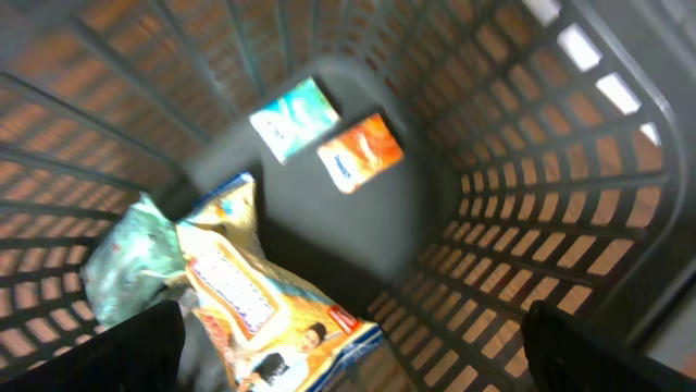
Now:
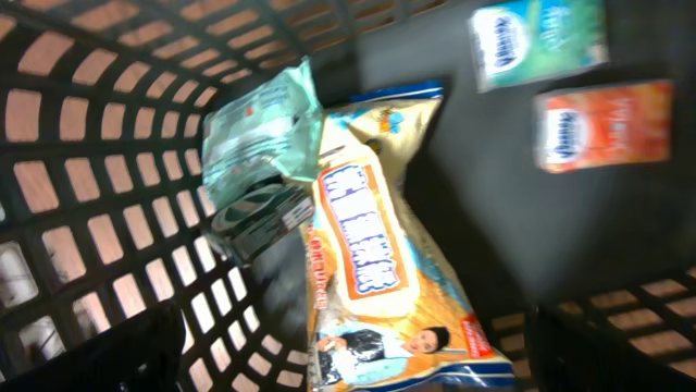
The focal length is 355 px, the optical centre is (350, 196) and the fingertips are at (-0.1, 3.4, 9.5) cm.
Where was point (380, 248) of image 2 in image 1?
[253, 294]
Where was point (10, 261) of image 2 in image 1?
out of view
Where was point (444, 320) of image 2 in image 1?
[315, 318]
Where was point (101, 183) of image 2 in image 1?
out of view
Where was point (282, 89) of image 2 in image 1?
[133, 220]
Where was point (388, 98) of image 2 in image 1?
[217, 193]
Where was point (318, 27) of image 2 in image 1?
[145, 171]
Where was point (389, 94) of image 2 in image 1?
[217, 190]
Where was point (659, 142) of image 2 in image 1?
[394, 147]
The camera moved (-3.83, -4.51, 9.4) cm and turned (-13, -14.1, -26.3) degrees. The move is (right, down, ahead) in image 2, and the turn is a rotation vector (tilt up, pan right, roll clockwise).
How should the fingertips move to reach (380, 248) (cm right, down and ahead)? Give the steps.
Match in image 1: (253, 294)
Lens distortion: small
Without the rotation = (253, 294) rotated by (13, 14.1, 26.3) degrees = (328, 181)
Shift in y = 181 - 248 = -67 px
Pixels from centre = 181 - 196 = -15 px
Depth = (focal length * move down - pixels from centre * move ahead) / shift = (355 * (-4.51) - (-15) * 9.4) / (-67) = (-1601.05 - (-141)) / (-67) = -1460.05 / (-67) = 21.8 cm
Right of the camera = (x - centre x) * depth / focal length = (380 - 350) * 21.8 / 355 = 1.8 cm
Down from the camera = (y - centre y) * depth / focal length = (248 - 196) * 21.8 / 355 = 3.2 cm
From the fingertips = (right, down, depth) - fingertips = (1.8, 3.2, 21.8) - (-0.1, 3.4, 9.5) = (1.9, -0.2, 12.3) cm
Between the fingers? no
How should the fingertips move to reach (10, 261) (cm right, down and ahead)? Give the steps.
Match in image 1: out of view, so can't triangulate
Estimated depth: about 15.1 cm
Right of the camera: about -14.7 cm
Down from the camera: about 2.8 cm
From the fingertips = (right, down, depth) - fingertips = (-14.7, 2.8, 15.1) - (-0.1, 3.4, 9.5) = (-14.6, -0.6, 5.6) cm
Between the fingers? no
